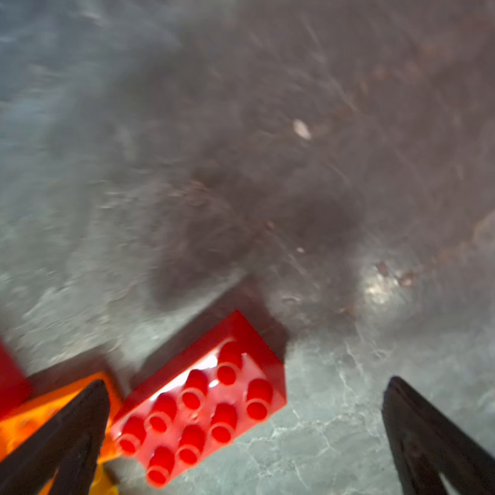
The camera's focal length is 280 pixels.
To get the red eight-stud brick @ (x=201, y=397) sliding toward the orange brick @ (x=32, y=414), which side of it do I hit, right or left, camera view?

right

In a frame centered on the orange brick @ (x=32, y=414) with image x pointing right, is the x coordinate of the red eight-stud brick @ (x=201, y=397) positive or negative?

positive

